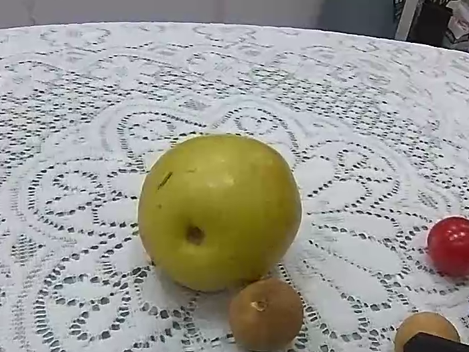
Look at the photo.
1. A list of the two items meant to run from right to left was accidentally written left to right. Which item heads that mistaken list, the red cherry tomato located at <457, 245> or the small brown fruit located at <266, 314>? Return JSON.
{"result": "the small brown fruit"}
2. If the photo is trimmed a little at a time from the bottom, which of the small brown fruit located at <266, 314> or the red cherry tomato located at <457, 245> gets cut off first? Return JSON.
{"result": "the small brown fruit"}
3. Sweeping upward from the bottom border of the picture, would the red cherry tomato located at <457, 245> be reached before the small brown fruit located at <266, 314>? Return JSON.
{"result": "no"}
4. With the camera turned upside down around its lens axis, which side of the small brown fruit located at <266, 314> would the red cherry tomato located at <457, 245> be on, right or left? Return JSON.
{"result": "left"}
